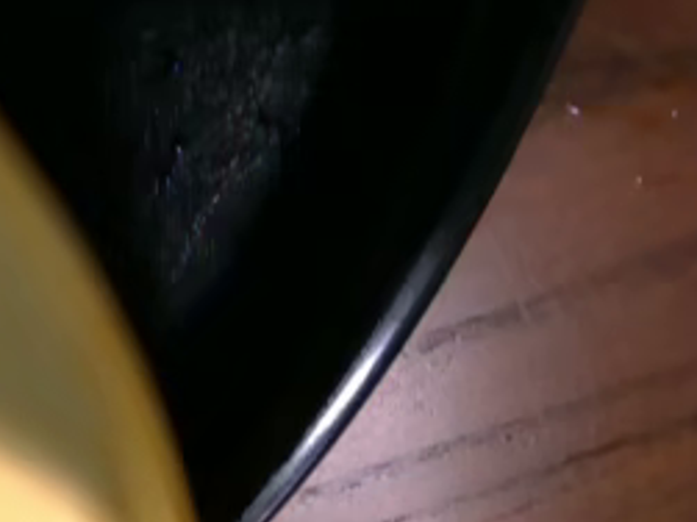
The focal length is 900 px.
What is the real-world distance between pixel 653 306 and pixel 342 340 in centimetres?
4.3

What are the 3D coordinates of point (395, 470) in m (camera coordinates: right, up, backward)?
(0.006, -0.030, -0.131)

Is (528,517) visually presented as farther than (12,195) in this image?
Yes

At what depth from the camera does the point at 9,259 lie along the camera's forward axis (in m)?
0.092

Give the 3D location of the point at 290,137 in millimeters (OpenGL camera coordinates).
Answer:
(-7, 14, -106)

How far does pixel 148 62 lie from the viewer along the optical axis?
3.92 inches

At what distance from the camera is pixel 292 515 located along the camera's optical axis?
5.17 inches

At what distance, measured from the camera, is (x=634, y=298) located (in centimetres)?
12.6

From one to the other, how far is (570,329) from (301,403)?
1.49 inches

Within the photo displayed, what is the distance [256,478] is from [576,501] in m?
0.051

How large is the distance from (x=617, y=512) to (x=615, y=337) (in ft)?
0.100

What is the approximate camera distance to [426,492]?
0.437 feet

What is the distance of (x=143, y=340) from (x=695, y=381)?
0.250ft

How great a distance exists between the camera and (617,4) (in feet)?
0.358

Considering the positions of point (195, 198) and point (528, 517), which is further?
point (528, 517)

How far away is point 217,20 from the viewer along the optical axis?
0.326ft

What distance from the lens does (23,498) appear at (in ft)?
0.319

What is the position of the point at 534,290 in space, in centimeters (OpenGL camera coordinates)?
(2.3, -0.4, -12.3)

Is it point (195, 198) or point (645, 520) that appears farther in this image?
point (645, 520)

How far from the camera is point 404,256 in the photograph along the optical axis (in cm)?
10.8
